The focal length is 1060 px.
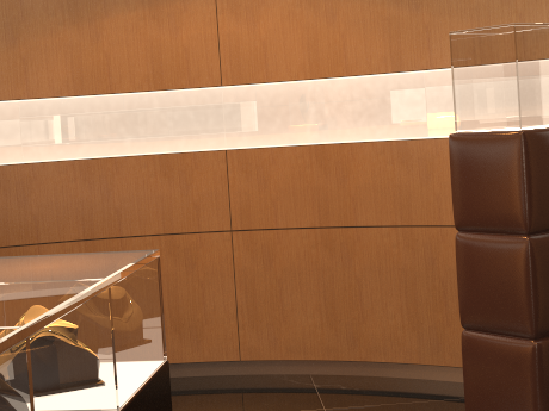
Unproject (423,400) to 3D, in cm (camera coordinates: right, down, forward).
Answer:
(83, 109, 601)

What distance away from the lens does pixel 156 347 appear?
3.46m

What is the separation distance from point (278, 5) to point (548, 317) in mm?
2619

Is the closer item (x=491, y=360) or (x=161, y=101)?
(x=491, y=360)

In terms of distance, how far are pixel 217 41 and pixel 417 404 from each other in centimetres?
251

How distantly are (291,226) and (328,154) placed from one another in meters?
0.52

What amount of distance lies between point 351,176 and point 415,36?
3.08 feet

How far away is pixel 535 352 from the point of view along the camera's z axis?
5007 millimetres

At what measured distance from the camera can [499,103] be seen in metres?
5.03

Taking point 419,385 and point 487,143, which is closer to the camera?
point 487,143

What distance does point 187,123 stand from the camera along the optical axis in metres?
6.68

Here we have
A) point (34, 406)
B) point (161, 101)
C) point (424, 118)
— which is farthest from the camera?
point (161, 101)

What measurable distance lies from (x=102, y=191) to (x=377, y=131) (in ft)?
5.86

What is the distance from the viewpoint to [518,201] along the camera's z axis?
4963 millimetres

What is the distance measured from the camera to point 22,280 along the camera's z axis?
9.91ft

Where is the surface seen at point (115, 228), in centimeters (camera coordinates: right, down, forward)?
(-102, 14, 673)

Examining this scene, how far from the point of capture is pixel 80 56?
6.63 metres

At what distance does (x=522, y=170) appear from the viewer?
4933mm

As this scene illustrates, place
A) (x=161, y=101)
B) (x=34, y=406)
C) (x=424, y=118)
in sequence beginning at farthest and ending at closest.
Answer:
1. (x=161, y=101)
2. (x=424, y=118)
3. (x=34, y=406)

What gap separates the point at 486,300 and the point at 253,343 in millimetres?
2003

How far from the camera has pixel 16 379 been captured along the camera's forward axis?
7.31 feet

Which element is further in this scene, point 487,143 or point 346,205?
point 346,205

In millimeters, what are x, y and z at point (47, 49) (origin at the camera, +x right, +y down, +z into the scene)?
(-1435, -986, 6590)
